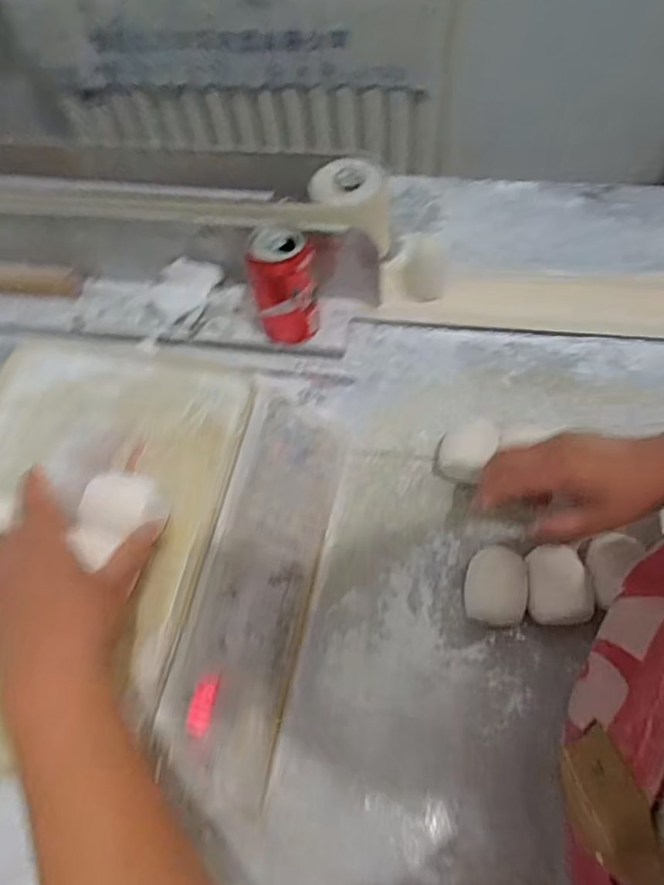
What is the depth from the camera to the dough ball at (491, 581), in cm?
51.6
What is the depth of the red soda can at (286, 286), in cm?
62.2
